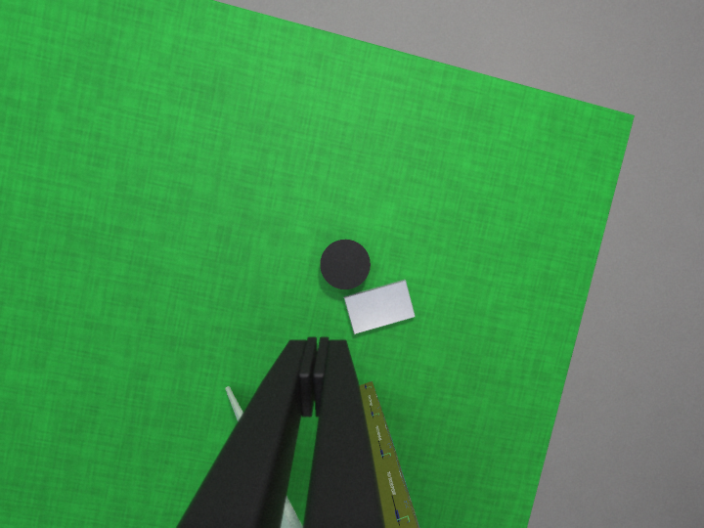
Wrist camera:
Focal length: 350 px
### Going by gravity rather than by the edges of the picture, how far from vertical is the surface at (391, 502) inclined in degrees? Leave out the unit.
0

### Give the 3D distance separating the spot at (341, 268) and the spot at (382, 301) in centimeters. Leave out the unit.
5

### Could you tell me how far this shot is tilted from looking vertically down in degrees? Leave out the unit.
5

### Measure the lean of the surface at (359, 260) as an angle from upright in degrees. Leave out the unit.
90

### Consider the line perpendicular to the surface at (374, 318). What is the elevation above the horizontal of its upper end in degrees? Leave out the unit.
90

